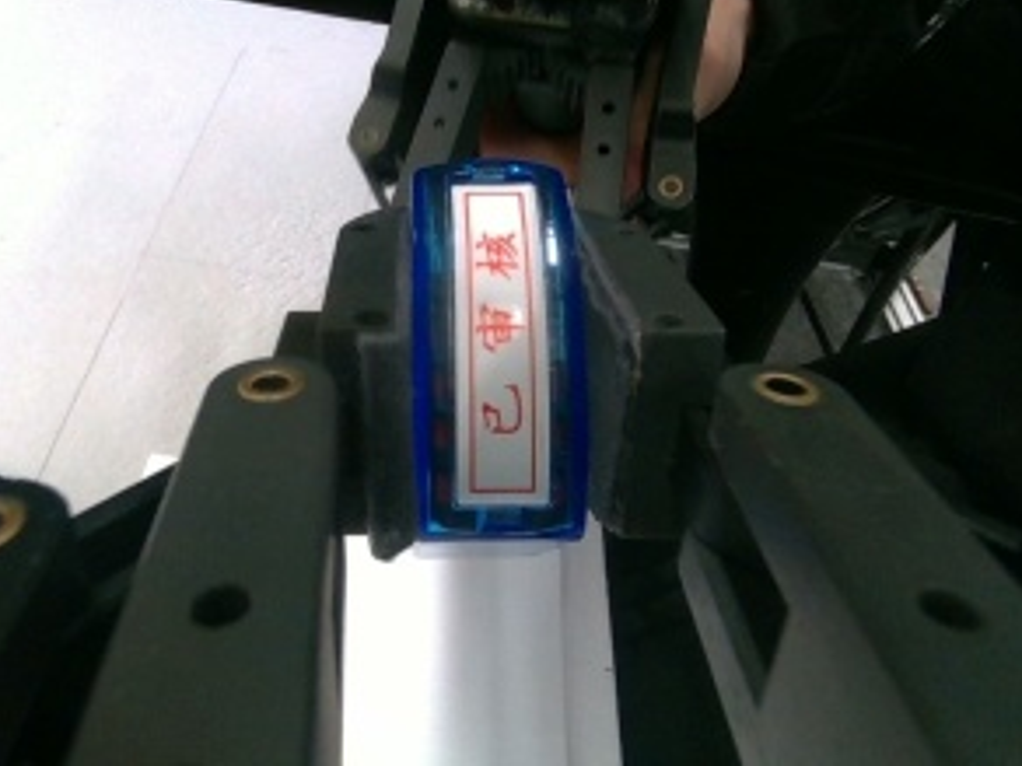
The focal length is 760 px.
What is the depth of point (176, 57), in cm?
43.8
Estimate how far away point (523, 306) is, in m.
0.085
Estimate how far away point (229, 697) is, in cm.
4.6
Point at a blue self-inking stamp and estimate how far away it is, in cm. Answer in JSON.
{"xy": [498, 285], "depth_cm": 8.5}
